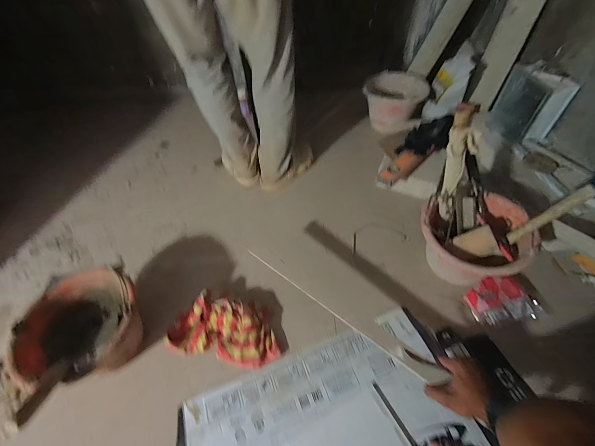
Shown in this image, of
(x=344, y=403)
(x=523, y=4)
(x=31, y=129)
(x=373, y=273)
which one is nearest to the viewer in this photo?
(x=344, y=403)

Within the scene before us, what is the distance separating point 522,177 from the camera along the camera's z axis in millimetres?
899

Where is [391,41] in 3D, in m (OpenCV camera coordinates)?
(0.393, -0.756, 1.198)

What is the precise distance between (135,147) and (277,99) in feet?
2.59

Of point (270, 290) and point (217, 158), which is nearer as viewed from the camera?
point (270, 290)

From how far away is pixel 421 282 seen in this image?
0.79 meters

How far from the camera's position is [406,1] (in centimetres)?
112.0

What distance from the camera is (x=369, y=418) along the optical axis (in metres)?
0.60

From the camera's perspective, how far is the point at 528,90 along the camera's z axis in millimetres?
909

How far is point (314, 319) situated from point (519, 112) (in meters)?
0.97

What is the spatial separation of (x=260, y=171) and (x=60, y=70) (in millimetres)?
934

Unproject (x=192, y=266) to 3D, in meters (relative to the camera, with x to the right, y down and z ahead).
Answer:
(-0.312, 0.129, 0.853)

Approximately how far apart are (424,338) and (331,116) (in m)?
1.07

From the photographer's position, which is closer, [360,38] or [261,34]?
[261,34]

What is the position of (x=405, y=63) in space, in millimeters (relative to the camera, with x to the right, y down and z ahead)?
(469, -690, 1242)

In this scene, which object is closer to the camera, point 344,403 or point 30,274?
point 344,403

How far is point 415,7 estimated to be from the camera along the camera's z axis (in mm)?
1138

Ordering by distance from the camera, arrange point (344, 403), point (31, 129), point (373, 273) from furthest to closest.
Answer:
point (31, 129)
point (373, 273)
point (344, 403)

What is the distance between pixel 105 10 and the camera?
1.16m

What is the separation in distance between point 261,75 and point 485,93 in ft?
2.92

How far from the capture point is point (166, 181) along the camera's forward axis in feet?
3.55

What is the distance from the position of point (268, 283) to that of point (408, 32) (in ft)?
3.83

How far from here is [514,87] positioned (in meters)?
0.97
